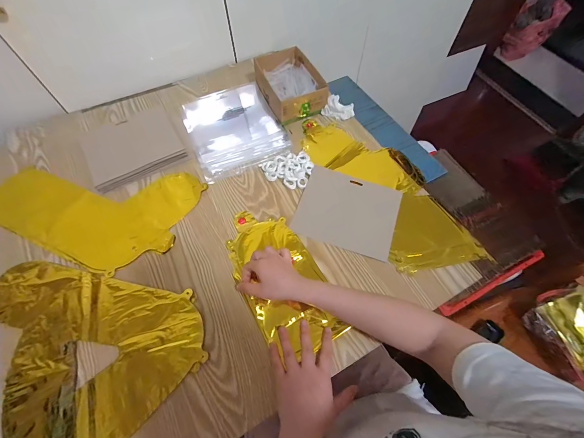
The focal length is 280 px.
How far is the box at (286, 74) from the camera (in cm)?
69.3
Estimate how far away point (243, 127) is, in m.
0.68
